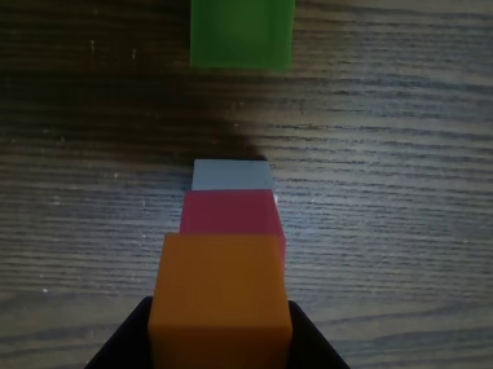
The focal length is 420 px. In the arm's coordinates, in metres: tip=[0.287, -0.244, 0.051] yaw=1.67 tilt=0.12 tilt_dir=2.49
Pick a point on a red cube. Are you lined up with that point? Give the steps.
Red cube: pixel (233, 214)
Spot straight below the gripper: (214, 325)
Error right in the picture ~ 0.006 m
Error up in the picture ~ 0.014 m
Picture right, in the arm's axes = (cos(yaw), sin(yaw)) = (cos(1.67), sin(1.67)) = (-0.099, 0.995)
Picture up, in the arm's axes = (-sin(yaw), cos(yaw)) = (-0.995, -0.099)
Move = error right * picture right + error up * picture up = 0.006 * (-0.099, 0.995) + 0.014 * (-0.995, -0.099) = (-0.015, 0.005) m
Goal = tip + move = (0.287, -0.244) + (-0.015, 0.005) = (0.272, -0.239) m
Length of the move = sqrt((-0.015)**2 + 0.005**2) = 0.016 m
Lined up (within 0.02 m)? 0.016 < 0.02, so yes
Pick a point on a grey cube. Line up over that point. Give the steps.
Grey cube: pixel (232, 175)
Spot straight below the gripper: (214, 325)
Error right in the picture ~ 0.008 m
Error up in the picture ~ 0.015 m
Picture right, in the arm's axes = (cos(yaw), sin(yaw)) = (cos(1.67), sin(1.67)) = (-0.099, 0.995)
Picture up, in the arm's axes = (-sin(yaw), cos(yaw)) = (-0.995, -0.099)
Move = error right * picture right + error up * picture up = 0.008 * (-0.099, 0.995) + 0.015 * (-0.995, -0.099) = (-0.016, 0.006) m
Goal = tip + move = (0.287, -0.244) + (-0.016, 0.006) = (0.271, -0.238) m
Length of the move = sqrt((-0.016)**2 + 0.006**2) = 0.017 m
Lined up to begin with (within 0.02 m)? 0.017 < 0.02, so yes
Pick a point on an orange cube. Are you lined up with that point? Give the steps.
Orange cube: pixel (221, 306)
Spot straight below the gripper: (214, 325)
Error right in the picture ~ 0.002 m
Error up in the picture ~ 0.017 m
Picture right, in the arm's axes = (cos(yaw), sin(yaw)) = (cos(1.67), sin(1.67)) = (-0.099, 0.995)
Picture up, in the arm's axes = (-sin(yaw), cos(yaw)) = (-0.995, -0.099)
Move = error right * picture right + error up * picture up = 0.002 * (-0.099, 0.995) + 0.017 * (-0.995, -0.099) = (-0.017, 0.000) m
Goal = tip + move = (0.287, -0.244) + (-0.017, 0.000) = (0.270, -0.244) m
Length of the move = sqrt((-0.017)**2 + 0.000**2) = 0.017 m
Lined up (within 0.02 m)? 0.017 < 0.02, so yes
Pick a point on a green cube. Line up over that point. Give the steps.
Green cube: pixel (243, 12)
Spot straight below the gripper: (214, 325)
Error right in the picture ~ 0.009 m
Error up in the picture ~ 0.066 m
Picture right, in the arm's axes = (cos(yaw), sin(yaw)) = (cos(1.67), sin(1.67)) = (-0.099, 0.995)
Picture up, in the arm's axes = (-sin(yaw), cos(yaw)) = (-0.995, -0.099)
Move = error right * picture right + error up * picture up = 0.009 * (-0.099, 0.995) + 0.066 * (-0.995, -0.099) = (-0.067, 0.002) m
Goal = tip + move = (0.287, -0.244) + (-0.067, 0.002) = (0.220, -0.242) m
Length of the move = sqrt((-0.067)**2 + 0.002**2) = 0.067 m
Lined up to begin with (within 0.02 m)? 0.067 >= 0.02, so no
